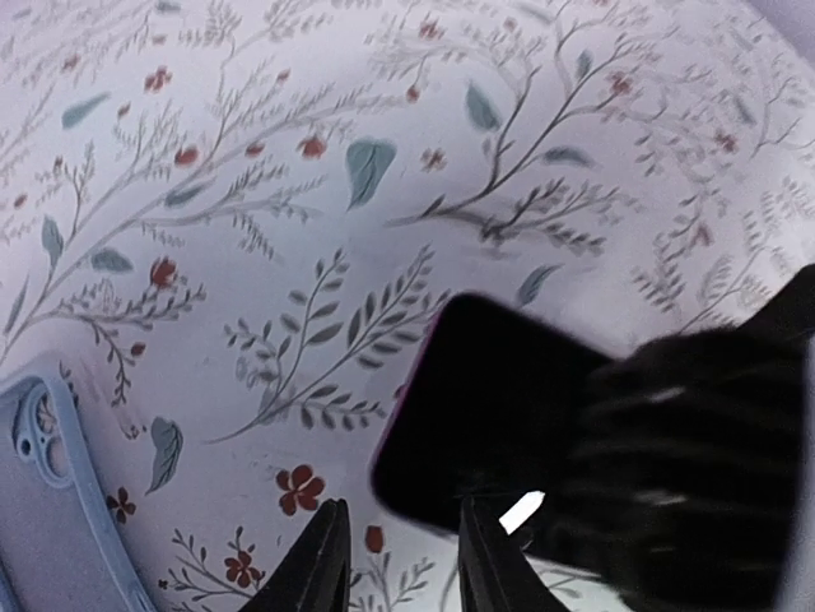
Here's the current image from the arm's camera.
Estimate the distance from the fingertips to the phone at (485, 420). 5.5 centimetres
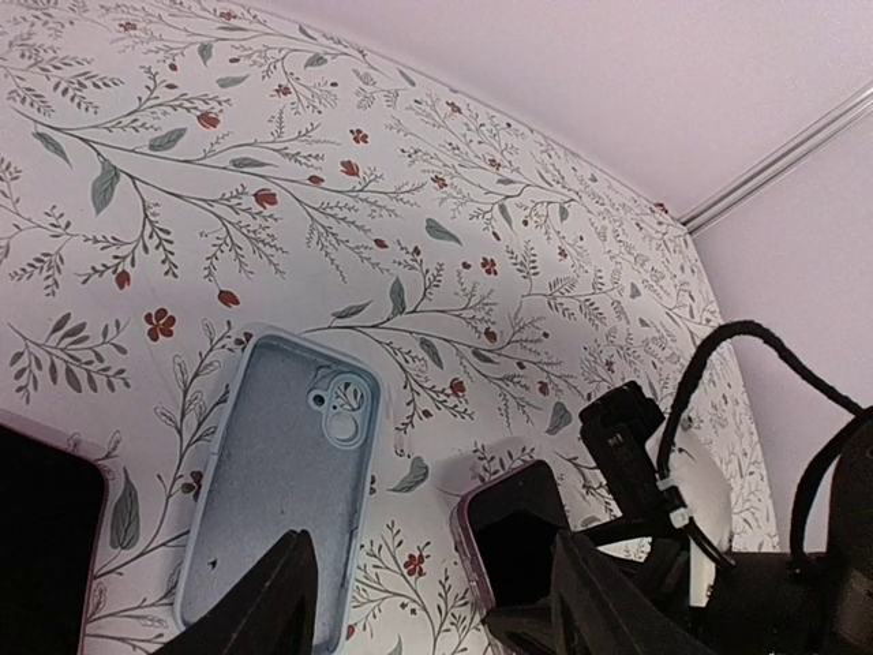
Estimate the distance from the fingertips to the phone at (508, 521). 14.7 centimetres
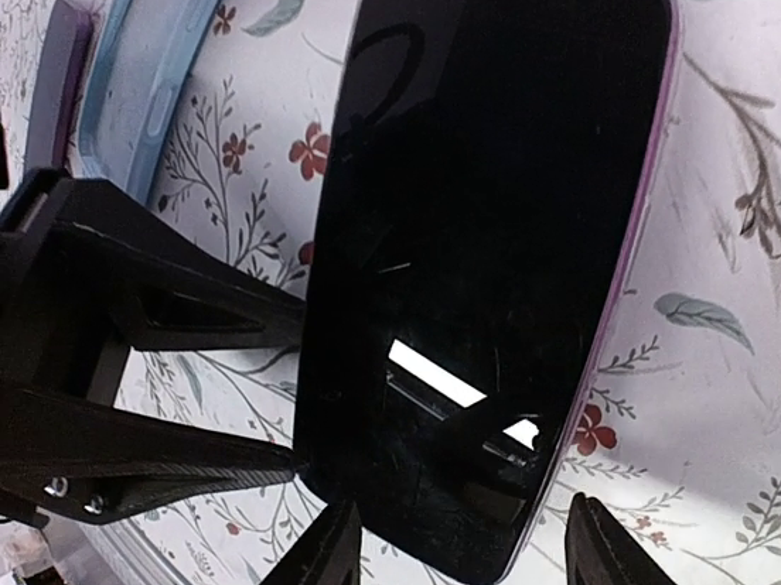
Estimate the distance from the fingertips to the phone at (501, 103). 8.6 centimetres
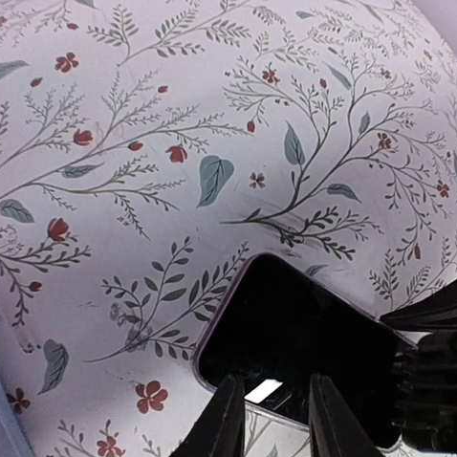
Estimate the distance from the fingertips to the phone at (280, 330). 6.2 centimetres
